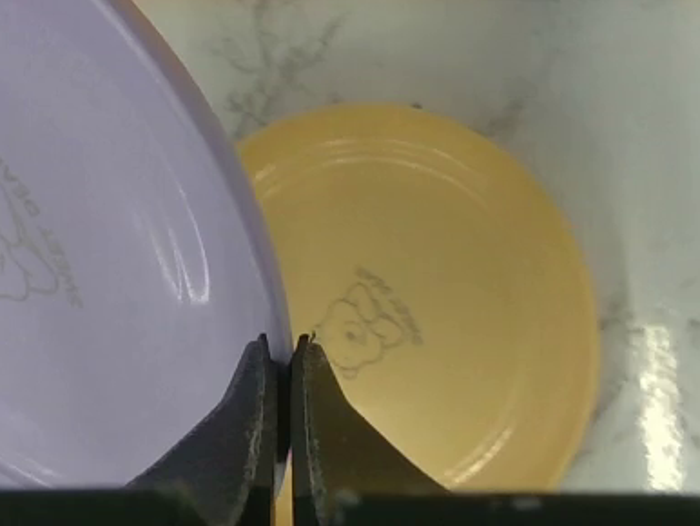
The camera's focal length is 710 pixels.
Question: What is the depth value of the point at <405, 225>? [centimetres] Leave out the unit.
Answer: 31.3

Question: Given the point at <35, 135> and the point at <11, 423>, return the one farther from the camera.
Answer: point at <11, 423>

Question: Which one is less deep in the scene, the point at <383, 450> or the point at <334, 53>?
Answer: point at <383, 450>

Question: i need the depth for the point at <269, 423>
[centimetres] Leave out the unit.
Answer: 9.9

